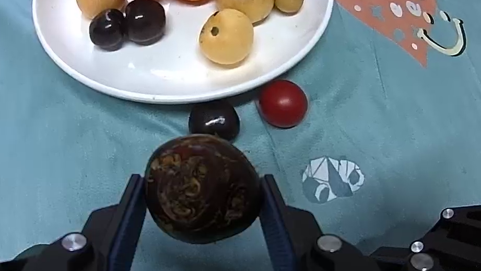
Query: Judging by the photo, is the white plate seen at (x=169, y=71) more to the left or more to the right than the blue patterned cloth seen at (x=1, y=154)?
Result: right
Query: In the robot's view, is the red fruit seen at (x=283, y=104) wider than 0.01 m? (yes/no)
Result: Yes.
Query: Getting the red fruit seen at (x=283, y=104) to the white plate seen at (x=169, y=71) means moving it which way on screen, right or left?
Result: left
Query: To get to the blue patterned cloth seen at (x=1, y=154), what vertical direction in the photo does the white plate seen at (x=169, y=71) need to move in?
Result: down
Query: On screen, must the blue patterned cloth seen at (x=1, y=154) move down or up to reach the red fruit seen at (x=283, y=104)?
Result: up
